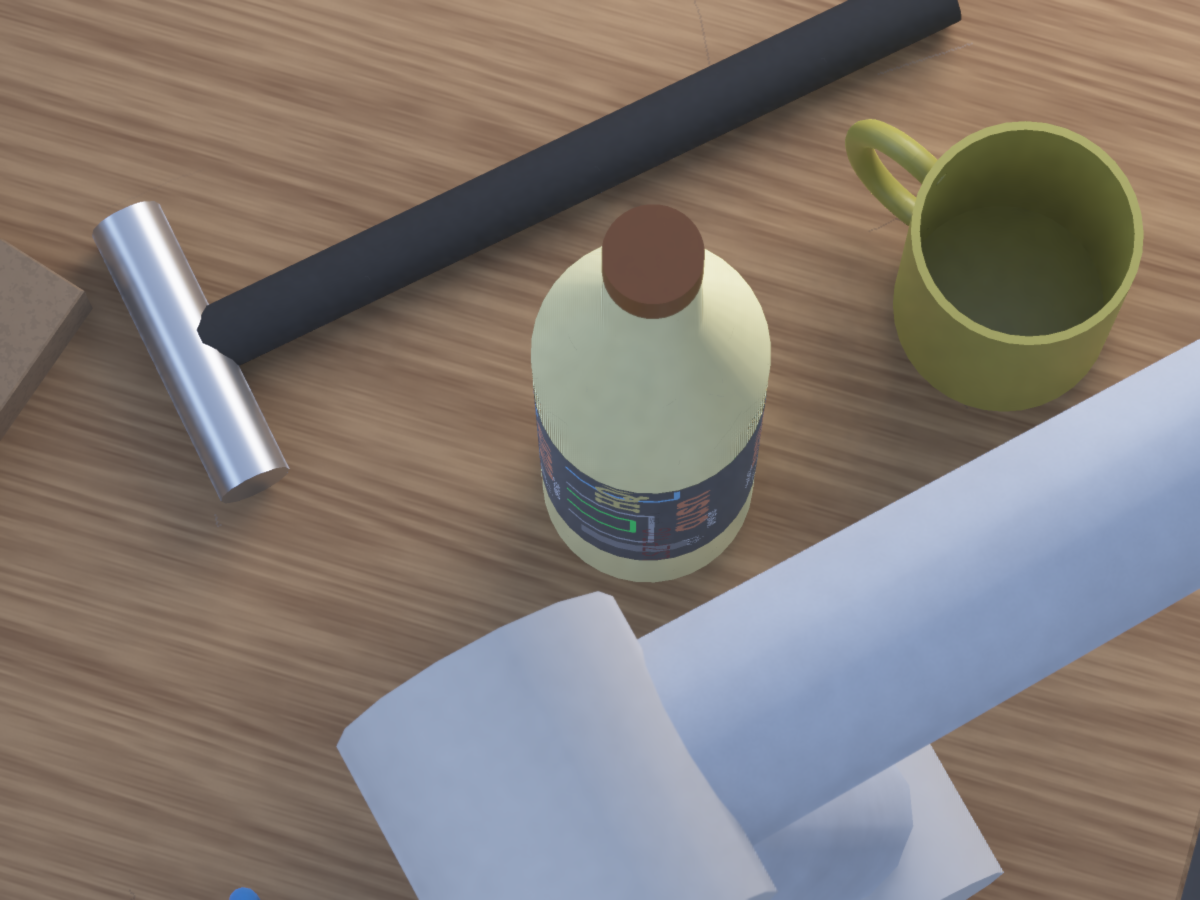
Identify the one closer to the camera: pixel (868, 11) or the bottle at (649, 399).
bottle at (649, 399)

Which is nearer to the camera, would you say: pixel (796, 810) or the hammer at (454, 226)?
pixel (796, 810)

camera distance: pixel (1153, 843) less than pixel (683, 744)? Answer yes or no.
no

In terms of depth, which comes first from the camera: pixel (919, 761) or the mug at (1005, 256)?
pixel (919, 761)

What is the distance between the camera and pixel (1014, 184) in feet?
4.8

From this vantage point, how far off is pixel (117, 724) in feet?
4.8

